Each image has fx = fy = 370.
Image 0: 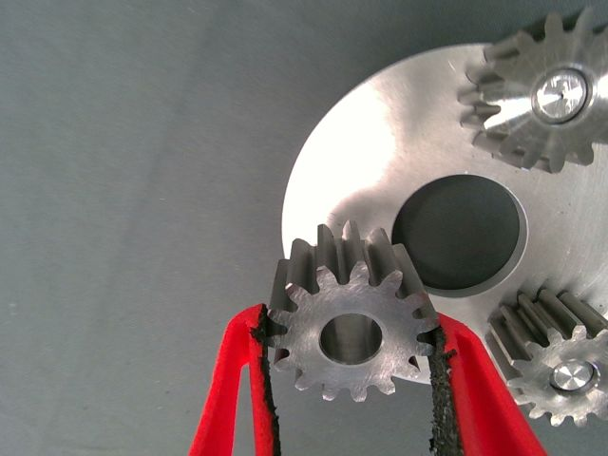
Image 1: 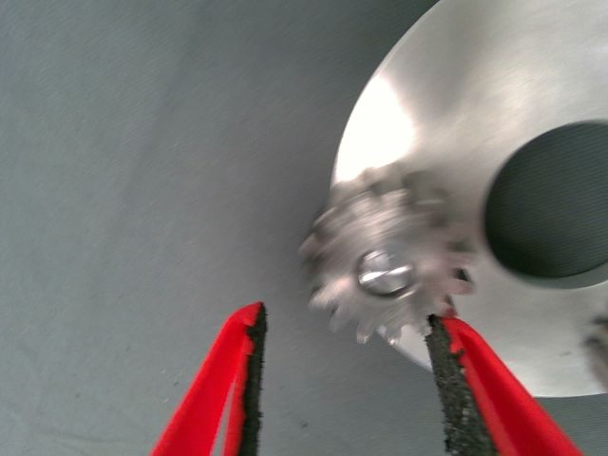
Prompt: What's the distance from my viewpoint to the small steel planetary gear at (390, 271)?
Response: 9.1 cm.

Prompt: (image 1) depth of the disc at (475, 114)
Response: 9.8 cm.

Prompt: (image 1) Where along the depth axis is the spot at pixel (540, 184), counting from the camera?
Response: 10.9 cm.

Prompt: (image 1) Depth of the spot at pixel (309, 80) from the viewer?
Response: 10.8 cm.

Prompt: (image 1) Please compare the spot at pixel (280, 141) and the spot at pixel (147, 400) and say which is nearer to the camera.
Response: The spot at pixel (280, 141).

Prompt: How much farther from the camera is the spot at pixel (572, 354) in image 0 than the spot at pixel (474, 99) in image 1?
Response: 2.3 cm.

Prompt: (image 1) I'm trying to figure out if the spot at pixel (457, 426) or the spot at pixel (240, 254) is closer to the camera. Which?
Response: The spot at pixel (457, 426).

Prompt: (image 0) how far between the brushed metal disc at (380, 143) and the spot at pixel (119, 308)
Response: 14.3 cm.

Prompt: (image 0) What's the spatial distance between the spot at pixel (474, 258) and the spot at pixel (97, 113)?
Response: 16.3 cm.

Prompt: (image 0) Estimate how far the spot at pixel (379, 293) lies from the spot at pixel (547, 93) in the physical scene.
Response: 7.2 cm.

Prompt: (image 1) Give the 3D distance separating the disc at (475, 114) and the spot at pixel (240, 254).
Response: 8.7 cm.

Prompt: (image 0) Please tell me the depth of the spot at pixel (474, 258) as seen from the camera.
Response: 14.7 cm.

